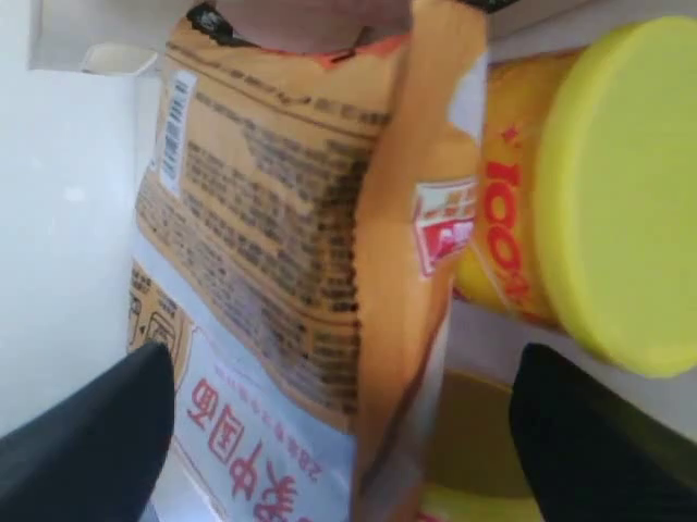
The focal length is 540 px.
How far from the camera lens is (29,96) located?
0.700 metres

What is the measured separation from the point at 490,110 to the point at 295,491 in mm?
93

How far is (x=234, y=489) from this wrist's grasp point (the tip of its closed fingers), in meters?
0.046

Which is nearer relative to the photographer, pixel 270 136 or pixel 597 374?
pixel 270 136

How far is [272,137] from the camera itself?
4.12 inches

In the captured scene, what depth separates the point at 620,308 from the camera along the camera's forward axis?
100mm

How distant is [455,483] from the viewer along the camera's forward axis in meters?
0.130

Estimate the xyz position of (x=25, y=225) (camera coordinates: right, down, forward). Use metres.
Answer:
(-0.436, -0.018, 0.736)

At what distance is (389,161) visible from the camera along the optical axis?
90 millimetres

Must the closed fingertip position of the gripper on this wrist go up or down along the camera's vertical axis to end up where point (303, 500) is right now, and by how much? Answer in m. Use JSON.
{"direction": "down", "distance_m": 0.026}

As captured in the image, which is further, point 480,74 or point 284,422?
point 284,422

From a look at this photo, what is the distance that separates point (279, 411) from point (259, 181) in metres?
0.052

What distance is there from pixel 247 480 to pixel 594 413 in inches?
3.36

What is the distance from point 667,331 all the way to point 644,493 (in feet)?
0.169

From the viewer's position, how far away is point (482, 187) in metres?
0.109

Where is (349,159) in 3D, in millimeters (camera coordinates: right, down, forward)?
(0, -13, 90)

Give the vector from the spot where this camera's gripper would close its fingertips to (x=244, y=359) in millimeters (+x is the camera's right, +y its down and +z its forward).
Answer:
(-24, -3, 9)

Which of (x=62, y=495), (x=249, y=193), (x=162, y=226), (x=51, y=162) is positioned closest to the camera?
(x=62, y=495)

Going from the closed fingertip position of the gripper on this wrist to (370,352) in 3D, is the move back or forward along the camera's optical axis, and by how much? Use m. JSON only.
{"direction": "back", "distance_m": 0.020}

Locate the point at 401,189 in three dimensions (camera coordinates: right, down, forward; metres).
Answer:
(0.009, -0.009, 0.093)

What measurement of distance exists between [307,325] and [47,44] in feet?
0.670

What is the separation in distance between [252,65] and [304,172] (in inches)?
1.42

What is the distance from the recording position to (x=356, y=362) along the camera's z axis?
101mm

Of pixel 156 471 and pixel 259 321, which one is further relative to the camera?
pixel 259 321

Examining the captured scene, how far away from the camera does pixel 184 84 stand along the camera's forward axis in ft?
0.464

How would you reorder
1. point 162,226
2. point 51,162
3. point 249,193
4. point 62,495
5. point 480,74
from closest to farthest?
point 62,495 → point 480,74 → point 249,193 → point 162,226 → point 51,162

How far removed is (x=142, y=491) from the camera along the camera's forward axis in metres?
0.090
